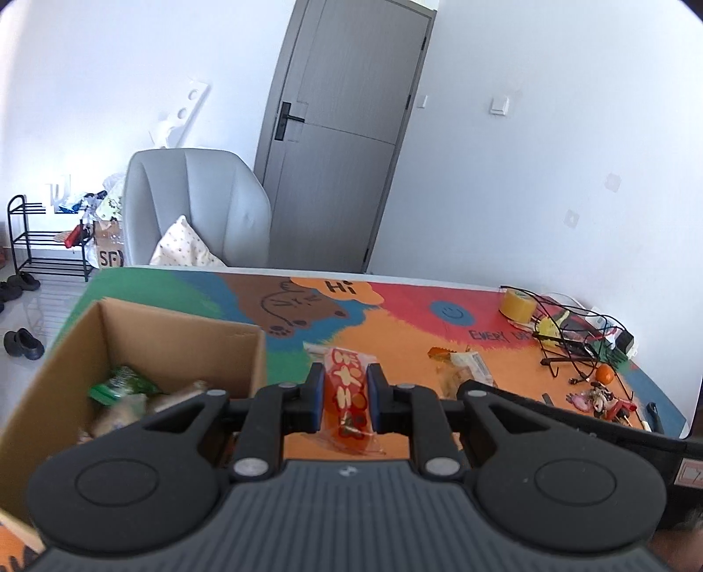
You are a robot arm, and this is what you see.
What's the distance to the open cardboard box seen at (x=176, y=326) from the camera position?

0.239 m

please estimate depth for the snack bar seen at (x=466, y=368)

0.207 m

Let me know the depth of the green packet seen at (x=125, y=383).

0.222 m

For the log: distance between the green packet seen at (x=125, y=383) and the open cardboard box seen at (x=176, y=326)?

0.071 m

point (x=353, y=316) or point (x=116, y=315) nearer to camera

point (x=116, y=315)

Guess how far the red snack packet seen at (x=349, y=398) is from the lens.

0.131 m

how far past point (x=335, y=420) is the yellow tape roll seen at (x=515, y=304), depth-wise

0.513 m

